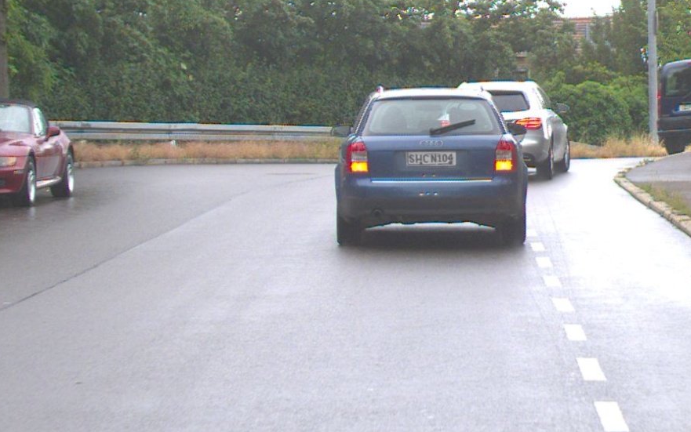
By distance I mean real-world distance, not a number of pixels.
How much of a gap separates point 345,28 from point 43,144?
29.1m

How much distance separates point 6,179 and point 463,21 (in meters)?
31.2

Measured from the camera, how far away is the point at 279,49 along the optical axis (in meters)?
59.6

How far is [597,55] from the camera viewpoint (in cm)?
7441

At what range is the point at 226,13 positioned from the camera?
187ft

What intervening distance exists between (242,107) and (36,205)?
2509cm

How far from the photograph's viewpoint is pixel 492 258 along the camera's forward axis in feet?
76.2

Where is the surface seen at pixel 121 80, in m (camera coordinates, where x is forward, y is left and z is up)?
(53.96, 4.48, 2.70)

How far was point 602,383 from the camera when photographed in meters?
14.1

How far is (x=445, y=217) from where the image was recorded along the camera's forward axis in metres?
23.3

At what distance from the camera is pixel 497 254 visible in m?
23.4

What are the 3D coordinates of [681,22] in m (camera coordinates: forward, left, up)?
(73.39, -9.21, 5.27)

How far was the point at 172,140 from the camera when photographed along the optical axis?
183ft

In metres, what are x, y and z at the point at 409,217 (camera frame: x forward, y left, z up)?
(23.45, -0.56, -0.02)

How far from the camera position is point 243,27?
187ft

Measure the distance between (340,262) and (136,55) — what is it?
33.3 metres

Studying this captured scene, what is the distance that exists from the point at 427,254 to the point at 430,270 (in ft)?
6.71

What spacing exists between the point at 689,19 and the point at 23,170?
43853 millimetres
